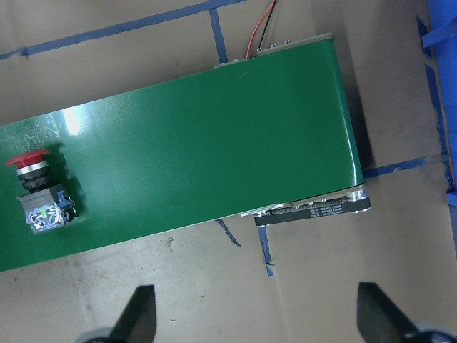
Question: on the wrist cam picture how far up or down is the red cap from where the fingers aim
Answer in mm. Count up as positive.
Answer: 52

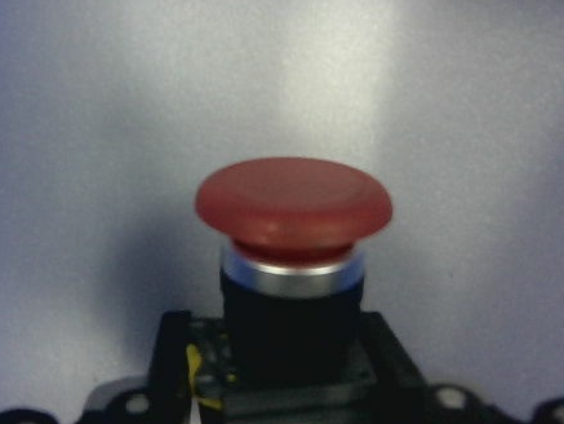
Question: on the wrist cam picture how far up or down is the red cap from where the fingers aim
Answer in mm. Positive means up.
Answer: 45

